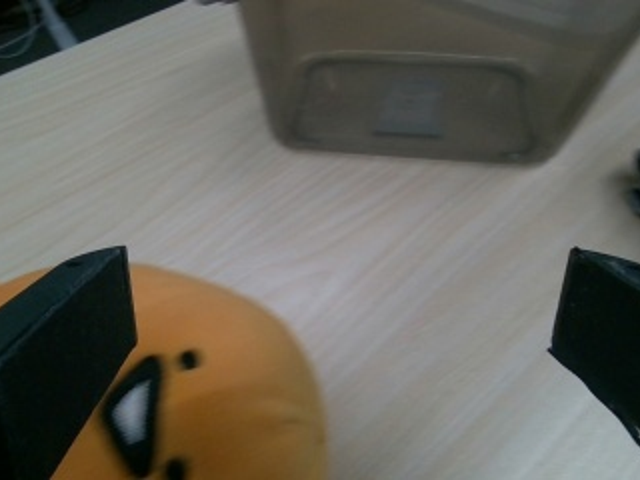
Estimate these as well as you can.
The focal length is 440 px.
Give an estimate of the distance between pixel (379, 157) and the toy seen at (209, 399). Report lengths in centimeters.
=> 22.4 centimeters
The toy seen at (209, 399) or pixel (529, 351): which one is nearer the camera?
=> the toy seen at (209, 399)
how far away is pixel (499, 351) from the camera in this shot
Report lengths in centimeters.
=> 22.2 centimeters
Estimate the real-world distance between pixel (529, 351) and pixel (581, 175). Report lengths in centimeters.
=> 13.6 centimeters
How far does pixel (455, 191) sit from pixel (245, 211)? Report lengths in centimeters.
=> 13.6 centimeters
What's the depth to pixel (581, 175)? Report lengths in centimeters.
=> 28.8 centimeters
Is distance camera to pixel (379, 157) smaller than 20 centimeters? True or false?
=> false
